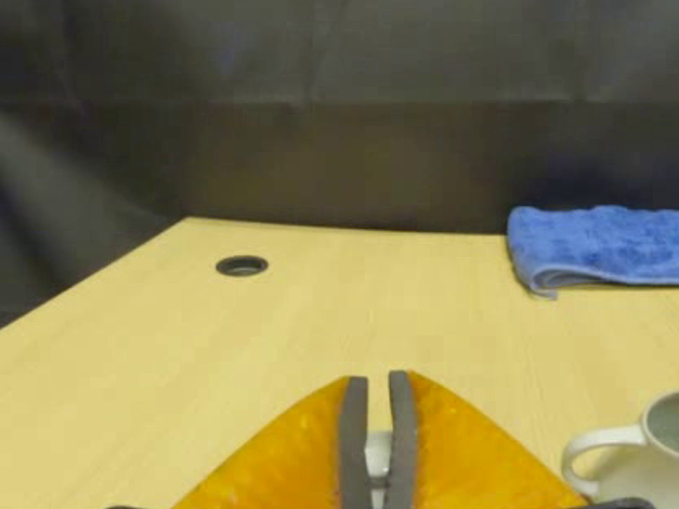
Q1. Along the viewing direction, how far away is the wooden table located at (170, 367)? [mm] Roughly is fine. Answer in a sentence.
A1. Seen from the camera, the wooden table located at (170, 367) lies at a depth of 376mm.

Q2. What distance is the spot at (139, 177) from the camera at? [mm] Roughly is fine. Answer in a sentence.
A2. The distance from the camera to the spot at (139, 177) is 711mm.

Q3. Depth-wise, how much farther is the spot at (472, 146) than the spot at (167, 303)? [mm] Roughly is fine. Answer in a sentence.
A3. In this image, the spot at (472, 146) is behind the spot at (167, 303) by roughly 130mm.

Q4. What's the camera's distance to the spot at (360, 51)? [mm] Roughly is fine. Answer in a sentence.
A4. The camera is separated from the spot at (360, 51) by 570mm.

